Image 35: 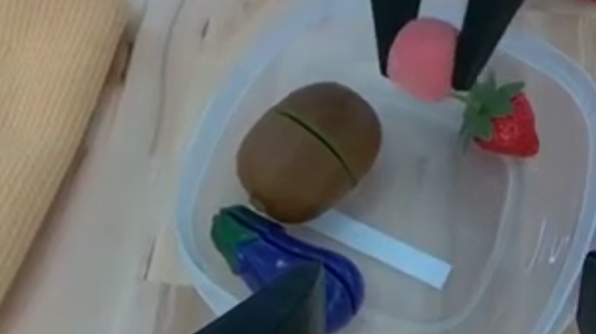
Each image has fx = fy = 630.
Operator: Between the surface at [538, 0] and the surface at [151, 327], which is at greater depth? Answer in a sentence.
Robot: The more distant is the surface at [538, 0].
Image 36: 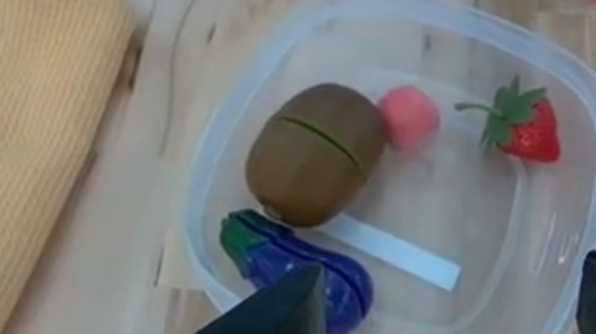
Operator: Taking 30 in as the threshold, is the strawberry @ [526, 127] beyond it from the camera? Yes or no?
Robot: No
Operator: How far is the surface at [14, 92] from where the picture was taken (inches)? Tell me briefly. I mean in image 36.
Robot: Roughly 12.7 in from the viewpoint.
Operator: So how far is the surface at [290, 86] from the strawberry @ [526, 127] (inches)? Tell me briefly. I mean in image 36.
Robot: Around 4.9 in.
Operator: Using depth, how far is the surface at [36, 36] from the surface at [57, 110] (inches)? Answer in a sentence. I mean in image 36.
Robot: They're about 1.6 in apart.
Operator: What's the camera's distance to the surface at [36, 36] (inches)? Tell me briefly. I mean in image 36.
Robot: Roughly 13.1 in from the viewpoint.
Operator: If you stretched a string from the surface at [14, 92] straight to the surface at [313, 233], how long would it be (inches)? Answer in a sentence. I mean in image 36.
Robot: That's roughly 6.2 in.
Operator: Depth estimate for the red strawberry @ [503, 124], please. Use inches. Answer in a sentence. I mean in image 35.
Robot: It's about 11.0 in away.
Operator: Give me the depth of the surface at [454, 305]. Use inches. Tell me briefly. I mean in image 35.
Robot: Roughly 10.9 in.
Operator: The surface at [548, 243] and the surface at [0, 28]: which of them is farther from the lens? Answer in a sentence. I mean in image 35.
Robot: The surface at [0, 28] is more distant.
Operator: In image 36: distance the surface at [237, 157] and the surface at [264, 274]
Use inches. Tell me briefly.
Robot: Best guess: 2.3 in.
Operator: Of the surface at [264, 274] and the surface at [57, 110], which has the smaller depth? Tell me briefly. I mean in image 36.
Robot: The surface at [264, 274], by the look of it.
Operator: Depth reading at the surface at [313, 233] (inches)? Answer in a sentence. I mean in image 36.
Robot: It's about 11.6 in away.
